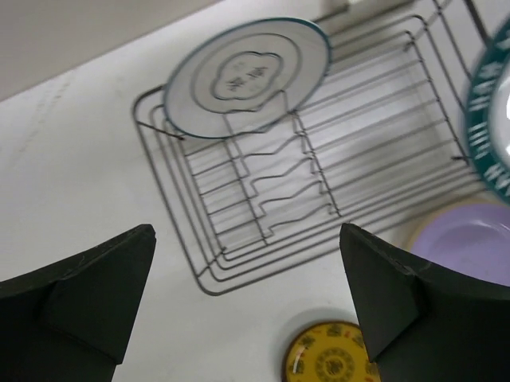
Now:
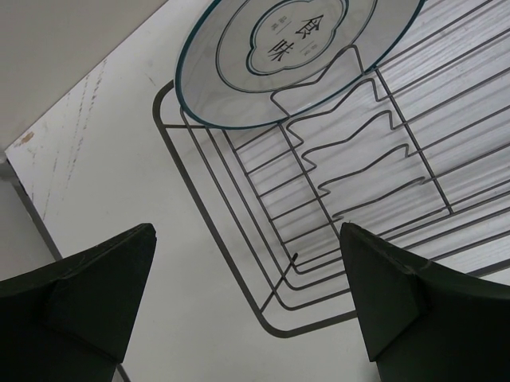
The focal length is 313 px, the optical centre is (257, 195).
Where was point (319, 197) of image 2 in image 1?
[249, 201]
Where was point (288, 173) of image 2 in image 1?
[225, 180]
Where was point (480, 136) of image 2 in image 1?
[359, 167]
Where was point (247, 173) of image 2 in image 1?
[193, 175]
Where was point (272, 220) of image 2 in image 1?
[209, 214]
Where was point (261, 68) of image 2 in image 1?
[220, 94]
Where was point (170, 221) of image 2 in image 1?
[115, 213]
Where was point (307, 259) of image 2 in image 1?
[233, 249]
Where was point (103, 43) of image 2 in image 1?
[80, 53]
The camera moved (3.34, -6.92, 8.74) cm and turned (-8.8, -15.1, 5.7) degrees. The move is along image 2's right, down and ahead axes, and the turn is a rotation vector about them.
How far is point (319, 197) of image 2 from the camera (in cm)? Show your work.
Match in image 1: (249, 201)
Lens distortion: small
Corrected for the turn = (249, 201) rotated by (8.8, 15.1, -5.7) degrees = (331, 148)
Disparity in y = 148 - 197 = -49 px
Pixels from centre = 148 - 195 = -47 px
Depth = (focal length * move down - pixels from centre * move ahead) / disparity = (313 * (-6.92) - (-47) * 8.74) / (-49) = (-2165.96 - (-410.78)) / (-49) = -1755.18 / (-49) = 35.8 cm
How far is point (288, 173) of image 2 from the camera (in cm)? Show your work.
Match in image 1: (225, 180)
Lens distortion: small
Corrected for the turn = (225, 180) rotated by (8.8, 15.1, -5.7) degrees = (304, 130)
Disparity in y = 130 - 173 = -43 px
Pixels from centre = 130 - 195 = -65 px
Depth = (focal length * move down - pixels from centre * move ahead) / disparity = (313 * (-6.92) - (-65) * 8.74) / (-43) = (-2165.96 - (-568.1)) / (-43) = -1597.86 / (-43) = 37.2 cm
